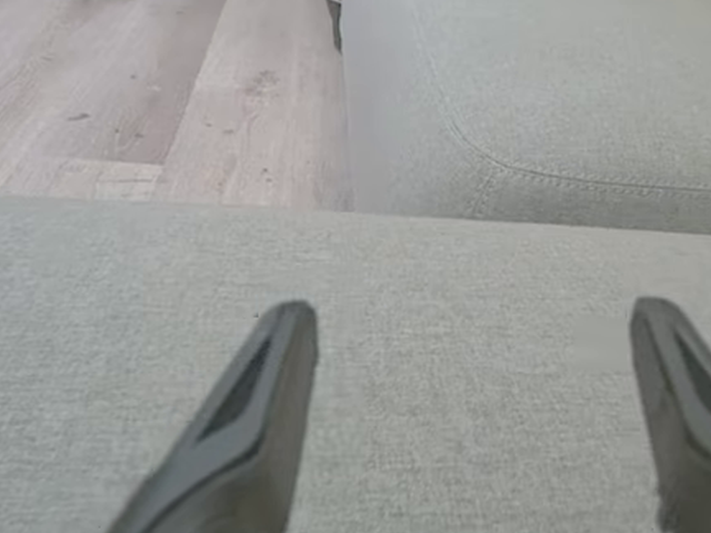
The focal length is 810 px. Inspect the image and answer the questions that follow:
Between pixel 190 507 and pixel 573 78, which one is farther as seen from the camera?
pixel 573 78

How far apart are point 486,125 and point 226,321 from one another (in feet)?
1.126

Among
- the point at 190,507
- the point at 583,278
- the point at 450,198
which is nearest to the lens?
the point at 190,507

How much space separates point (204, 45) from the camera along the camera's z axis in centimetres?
164.1

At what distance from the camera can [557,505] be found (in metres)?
0.215

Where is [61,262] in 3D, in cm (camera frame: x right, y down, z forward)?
(-10.7, -0.2, 31.5)

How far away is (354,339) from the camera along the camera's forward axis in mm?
277

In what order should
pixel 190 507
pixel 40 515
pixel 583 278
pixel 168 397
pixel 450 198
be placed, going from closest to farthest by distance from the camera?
pixel 190 507, pixel 40 515, pixel 168 397, pixel 583 278, pixel 450 198

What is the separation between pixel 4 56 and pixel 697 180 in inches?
50.82

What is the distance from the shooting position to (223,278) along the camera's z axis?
31.1 cm

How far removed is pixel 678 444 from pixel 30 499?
17.7cm

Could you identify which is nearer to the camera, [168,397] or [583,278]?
[168,397]

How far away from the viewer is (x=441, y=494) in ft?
0.715

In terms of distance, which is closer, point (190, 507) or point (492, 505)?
point (190, 507)

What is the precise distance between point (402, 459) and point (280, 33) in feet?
5.422

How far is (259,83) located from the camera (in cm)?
150.4

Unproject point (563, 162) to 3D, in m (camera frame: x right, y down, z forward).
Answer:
(0.143, -0.072, 0.539)

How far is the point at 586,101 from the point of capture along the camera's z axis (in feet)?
1.937

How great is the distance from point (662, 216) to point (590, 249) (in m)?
0.199

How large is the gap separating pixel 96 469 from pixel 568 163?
15.76 inches

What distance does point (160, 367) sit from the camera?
10.20 inches

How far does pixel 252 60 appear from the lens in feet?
5.274

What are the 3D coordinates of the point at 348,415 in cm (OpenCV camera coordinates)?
(-0.2, 4.4, 24.3)
